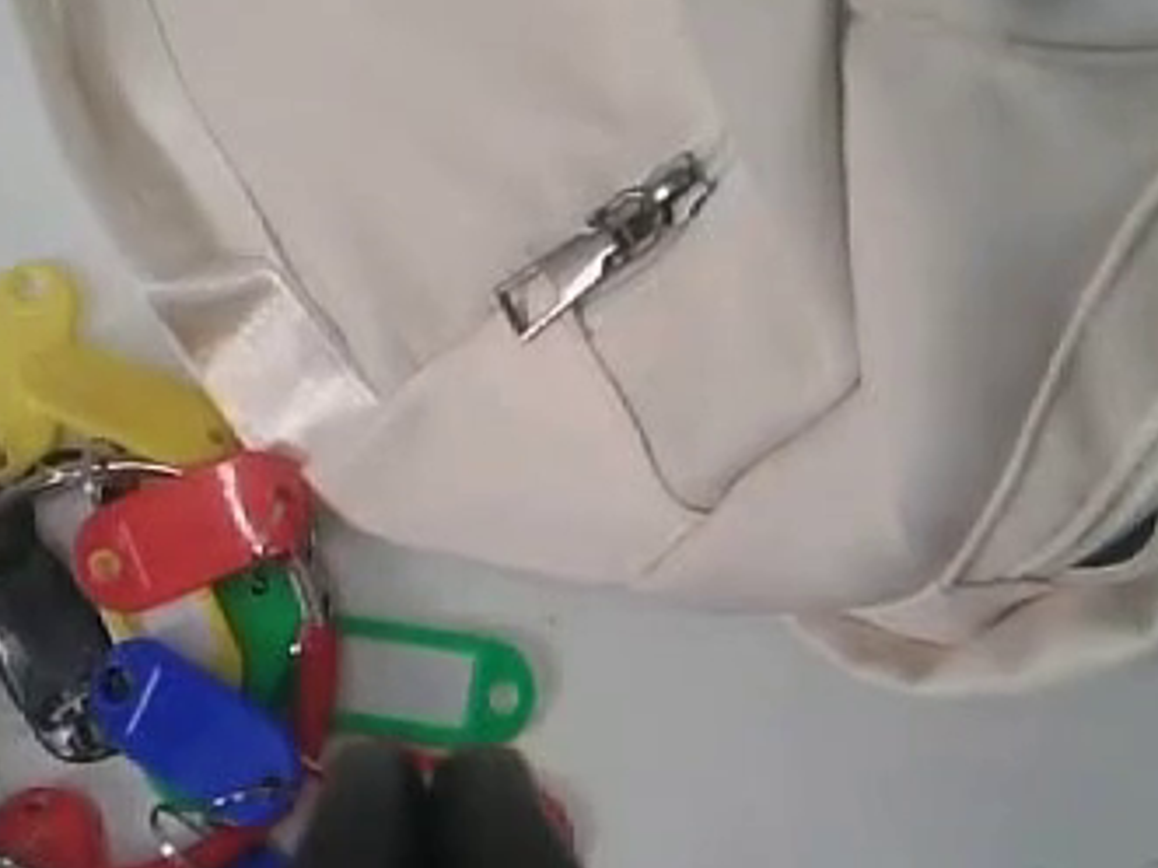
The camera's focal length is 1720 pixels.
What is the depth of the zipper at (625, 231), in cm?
29.8
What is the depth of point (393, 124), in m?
0.307
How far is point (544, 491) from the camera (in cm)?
29.9
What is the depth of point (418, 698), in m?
0.332
